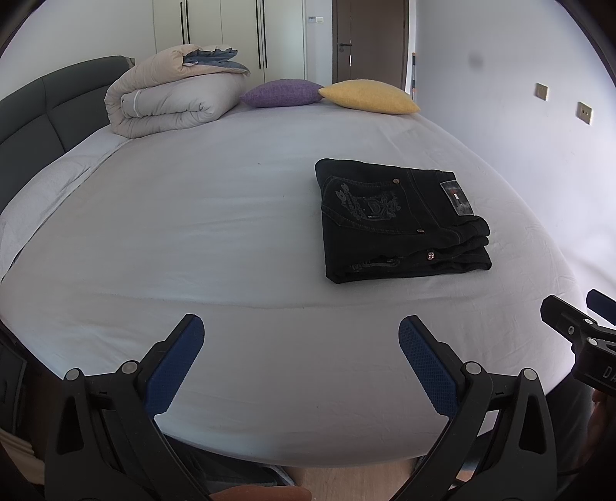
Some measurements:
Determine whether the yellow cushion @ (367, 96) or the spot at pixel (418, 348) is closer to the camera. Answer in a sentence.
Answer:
Of the yellow cushion @ (367, 96) and the spot at pixel (418, 348), the lower depth value goes to the spot at pixel (418, 348).
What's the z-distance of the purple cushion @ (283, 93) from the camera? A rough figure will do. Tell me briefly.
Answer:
The depth at the purple cushion @ (283, 93) is 38 inches.
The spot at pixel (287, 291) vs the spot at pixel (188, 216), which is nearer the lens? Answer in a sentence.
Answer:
Weighing the spot at pixel (287, 291) against the spot at pixel (188, 216) for camera distance, the nearer is the spot at pixel (287, 291).
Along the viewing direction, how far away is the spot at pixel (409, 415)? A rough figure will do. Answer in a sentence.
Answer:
Measured from the camera, the spot at pixel (409, 415) is 7 inches away.
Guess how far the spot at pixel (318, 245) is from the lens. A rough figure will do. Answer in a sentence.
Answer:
From where the picture was taken, the spot at pixel (318, 245) is about 13 inches away.
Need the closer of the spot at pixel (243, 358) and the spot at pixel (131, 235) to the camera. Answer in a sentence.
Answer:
Between the spot at pixel (131, 235) and the spot at pixel (243, 358), the nearer to the camera turns out to be the spot at pixel (243, 358).
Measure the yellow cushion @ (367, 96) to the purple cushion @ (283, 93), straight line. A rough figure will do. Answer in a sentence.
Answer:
distance from the yellow cushion @ (367, 96) to the purple cushion @ (283, 93) is roughly 15 inches
